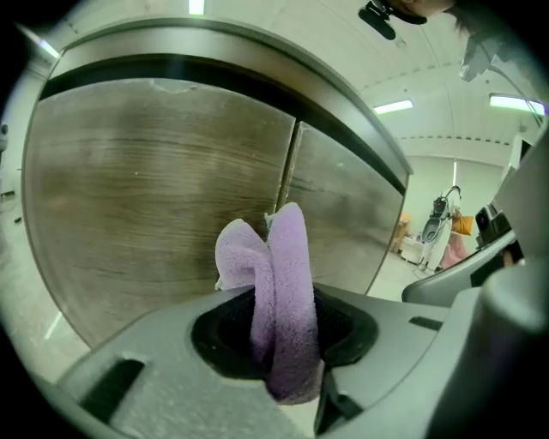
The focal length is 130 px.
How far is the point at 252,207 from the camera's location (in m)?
0.128

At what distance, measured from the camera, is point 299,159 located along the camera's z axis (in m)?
0.135

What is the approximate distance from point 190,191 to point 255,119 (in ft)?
0.293

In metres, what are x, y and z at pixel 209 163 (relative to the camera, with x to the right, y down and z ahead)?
(-0.061, -0.049, 0.100)

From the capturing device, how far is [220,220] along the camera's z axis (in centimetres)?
11.8

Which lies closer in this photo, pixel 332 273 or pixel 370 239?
pixel 332 273

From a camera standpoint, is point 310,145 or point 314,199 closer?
point 310,145

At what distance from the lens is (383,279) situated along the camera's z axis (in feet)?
3.959

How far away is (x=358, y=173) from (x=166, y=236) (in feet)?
0.855

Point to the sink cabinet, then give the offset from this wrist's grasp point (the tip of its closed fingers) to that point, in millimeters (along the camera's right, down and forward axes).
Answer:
(172, 189), offset (-100, -79, -18)

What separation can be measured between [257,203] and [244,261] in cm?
5.8

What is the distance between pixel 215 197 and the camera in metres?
0.110

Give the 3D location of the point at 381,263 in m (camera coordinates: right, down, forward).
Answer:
(0.313, 0.137, 0.332)

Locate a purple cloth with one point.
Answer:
(274, 284)

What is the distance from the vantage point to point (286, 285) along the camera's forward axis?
0.076m

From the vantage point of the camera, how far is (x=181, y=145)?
8.5 centimetres

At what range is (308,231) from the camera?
0.168 m

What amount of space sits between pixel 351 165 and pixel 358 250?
0.171 m

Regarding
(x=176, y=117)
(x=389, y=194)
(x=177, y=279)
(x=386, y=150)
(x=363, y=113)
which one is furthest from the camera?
(x=389, y=194)
